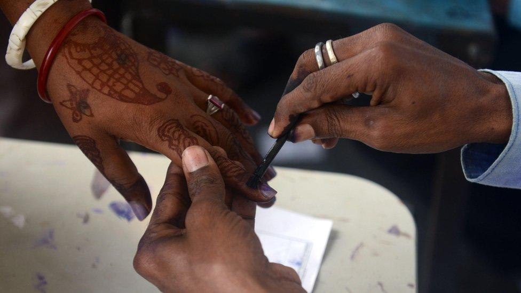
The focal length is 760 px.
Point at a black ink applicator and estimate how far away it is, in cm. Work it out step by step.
Position in the image: (270, 157)
Endpoints: (250, 187), (297, 118)
Size in the image = sqrt((297 - 250)^2 + (187 - 118)^2) = 83 px
True size: about 5.1 cm
Depth = focal length * true size / size in the image = 760 * 5.1 / 83 = 46.7 cm
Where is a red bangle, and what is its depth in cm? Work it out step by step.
Position in the image: (56, 47)
Endpoints: (38, 94), (91, 8)
Size in the image = sqrt((91 - 38)^2 + (94 - 8)^2) = 101 px
True size: about 6.4 cm
Depth = focal length * true size / size in the image = 760 * 6.4 / 101 = 48.2 cm
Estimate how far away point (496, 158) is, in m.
0.487
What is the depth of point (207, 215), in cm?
39.3
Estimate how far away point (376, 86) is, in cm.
43.0
